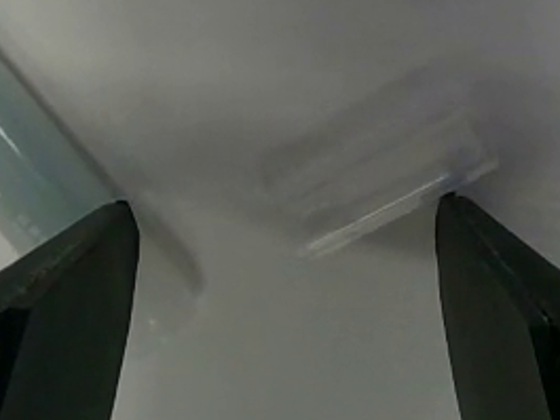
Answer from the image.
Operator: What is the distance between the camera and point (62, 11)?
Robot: approx. 15.6 cm
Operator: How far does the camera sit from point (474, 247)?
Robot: approx. 11.8 cm
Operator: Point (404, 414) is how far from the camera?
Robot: approx. 17.6 cm
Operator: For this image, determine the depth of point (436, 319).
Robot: approx. 16.3 cm
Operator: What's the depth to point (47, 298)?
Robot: approx. 10.3 cm
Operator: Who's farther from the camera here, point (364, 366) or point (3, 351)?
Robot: point (364, 366)
